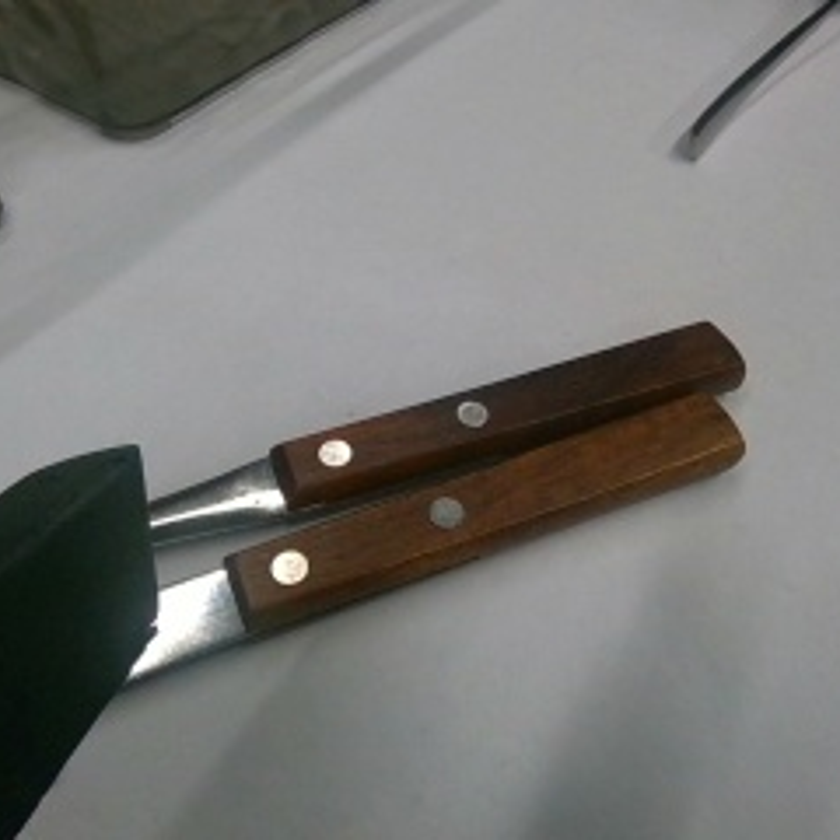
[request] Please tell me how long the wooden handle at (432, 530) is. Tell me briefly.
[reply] I'd say 3.8 inches.
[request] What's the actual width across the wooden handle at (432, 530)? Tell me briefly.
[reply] Best guess: 0.5 inches.
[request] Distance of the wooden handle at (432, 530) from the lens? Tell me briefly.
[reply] The camera is 5.1 inches from the wooden handle at (432, 530).
